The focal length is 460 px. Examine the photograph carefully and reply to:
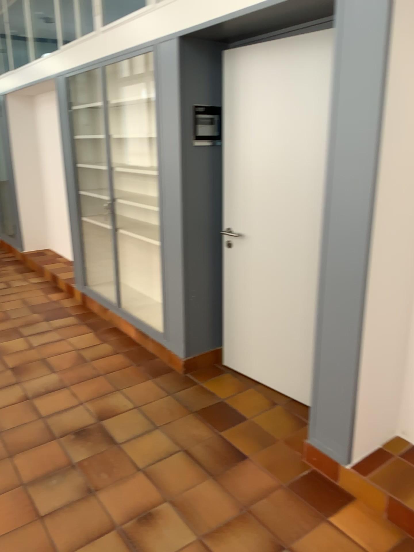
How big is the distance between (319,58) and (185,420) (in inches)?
82.6

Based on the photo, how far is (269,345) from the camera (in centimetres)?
293

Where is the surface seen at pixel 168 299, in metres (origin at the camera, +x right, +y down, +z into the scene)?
(-0.27, 0.21, 3.19)

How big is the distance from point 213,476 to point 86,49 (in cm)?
311

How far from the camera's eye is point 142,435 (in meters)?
2.54

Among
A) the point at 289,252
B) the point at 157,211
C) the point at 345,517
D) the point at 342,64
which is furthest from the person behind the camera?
the point at 157,211

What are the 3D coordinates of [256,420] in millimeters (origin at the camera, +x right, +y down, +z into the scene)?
(294, 878, 2664)

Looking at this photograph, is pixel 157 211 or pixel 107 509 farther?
pixel 157 211

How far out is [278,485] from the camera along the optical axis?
2160 millimetres

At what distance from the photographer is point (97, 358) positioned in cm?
344

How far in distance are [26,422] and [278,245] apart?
5.91ft

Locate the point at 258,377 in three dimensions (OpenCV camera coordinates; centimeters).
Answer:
(35, 72, 305)

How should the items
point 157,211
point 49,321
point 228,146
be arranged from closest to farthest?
1. point 228,146
2. point 157,211
3. point 49,321

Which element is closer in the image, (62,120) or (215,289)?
(215,289)

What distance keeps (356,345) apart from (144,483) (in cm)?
119

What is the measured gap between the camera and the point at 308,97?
2.37 meters

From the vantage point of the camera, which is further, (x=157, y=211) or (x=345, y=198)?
(x=157, y=211)

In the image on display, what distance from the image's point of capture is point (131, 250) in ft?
13.9

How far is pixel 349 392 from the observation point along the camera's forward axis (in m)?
2.10

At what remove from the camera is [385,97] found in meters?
1.81

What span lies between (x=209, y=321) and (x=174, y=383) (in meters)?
0.51

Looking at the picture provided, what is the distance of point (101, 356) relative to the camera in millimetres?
3477

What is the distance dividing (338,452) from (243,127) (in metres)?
1.86
